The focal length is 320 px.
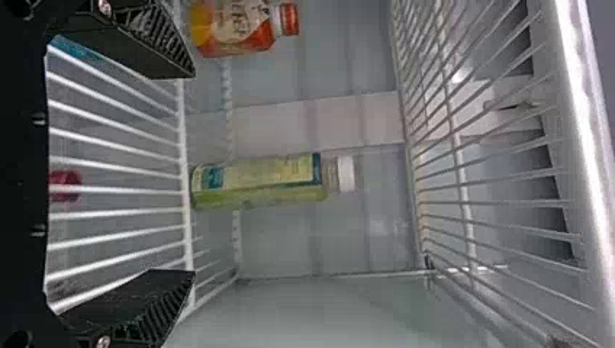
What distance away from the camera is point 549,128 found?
1.449 feet

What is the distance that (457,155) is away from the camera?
302mm

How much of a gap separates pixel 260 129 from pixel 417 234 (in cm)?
29.3

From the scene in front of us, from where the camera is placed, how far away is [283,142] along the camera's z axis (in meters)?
0.50

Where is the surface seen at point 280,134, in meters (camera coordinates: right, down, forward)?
(-0.051, -0.061, 0.503)

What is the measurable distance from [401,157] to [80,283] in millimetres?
547

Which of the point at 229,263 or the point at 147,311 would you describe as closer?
the point at 147,311

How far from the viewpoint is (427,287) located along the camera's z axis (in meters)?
0.37

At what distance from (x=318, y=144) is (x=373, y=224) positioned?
15.3 cm

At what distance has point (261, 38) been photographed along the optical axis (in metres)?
0.38

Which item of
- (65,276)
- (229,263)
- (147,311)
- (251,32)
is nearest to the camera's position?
(147,311)

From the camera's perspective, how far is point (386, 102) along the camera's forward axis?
489 mm

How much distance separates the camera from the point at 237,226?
1.633ft

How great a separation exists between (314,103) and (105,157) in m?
0.36

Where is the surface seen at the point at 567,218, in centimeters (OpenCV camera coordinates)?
(35.3, 6.3, 43.1)

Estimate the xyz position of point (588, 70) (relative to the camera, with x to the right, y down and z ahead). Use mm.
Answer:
(125, -46, 141)

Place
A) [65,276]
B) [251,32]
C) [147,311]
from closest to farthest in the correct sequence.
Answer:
1. [147,311]
2. [65,276]
3. [251,32]

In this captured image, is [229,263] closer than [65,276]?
No

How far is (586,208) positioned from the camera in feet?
0.45

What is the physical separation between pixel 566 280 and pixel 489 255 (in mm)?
120

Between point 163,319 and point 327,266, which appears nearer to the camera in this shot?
point 163,319

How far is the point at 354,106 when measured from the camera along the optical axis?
494 millimetres

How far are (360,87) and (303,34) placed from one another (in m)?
0.13
